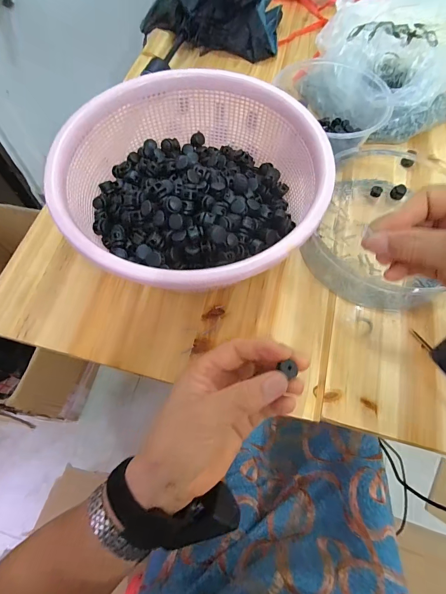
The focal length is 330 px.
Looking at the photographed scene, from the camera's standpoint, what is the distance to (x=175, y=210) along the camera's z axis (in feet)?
1.087

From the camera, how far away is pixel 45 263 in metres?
0.400

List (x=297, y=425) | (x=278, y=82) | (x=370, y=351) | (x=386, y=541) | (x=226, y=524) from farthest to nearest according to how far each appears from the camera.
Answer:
(x=297, y=425)
(x=278, y=82)
(x=386, y=541)
(x=370, y=351)
(x=226, y=524)

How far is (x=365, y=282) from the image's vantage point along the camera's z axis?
14.77 inches

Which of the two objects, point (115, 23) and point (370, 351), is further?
point (115, 23)

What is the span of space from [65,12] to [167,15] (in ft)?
2.850

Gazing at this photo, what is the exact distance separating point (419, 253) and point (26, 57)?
1.397 metres

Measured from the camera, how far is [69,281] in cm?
38.9

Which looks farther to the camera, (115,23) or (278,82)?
(115,23)

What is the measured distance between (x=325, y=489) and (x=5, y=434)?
100.6cm

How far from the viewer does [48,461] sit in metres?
1.051

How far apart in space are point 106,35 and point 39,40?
0.931 ft

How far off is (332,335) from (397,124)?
325mm

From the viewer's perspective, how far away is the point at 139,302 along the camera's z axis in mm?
375

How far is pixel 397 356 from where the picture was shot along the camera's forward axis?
347 millimetres

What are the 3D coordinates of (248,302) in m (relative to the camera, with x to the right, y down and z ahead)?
(0.029, 0.007, 0.374)

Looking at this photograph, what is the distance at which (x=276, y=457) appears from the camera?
2.118 ft

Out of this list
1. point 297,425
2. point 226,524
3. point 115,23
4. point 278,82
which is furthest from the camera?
point 115,23

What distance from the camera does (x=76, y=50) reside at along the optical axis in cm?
123.5

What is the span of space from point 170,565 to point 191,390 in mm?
346

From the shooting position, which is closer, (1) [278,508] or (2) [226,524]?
(2) [226,524]

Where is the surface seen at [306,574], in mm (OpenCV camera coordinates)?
(106, 352, 419)

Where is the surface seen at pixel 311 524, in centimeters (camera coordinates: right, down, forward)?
(13.4, 34.5, 50.0)
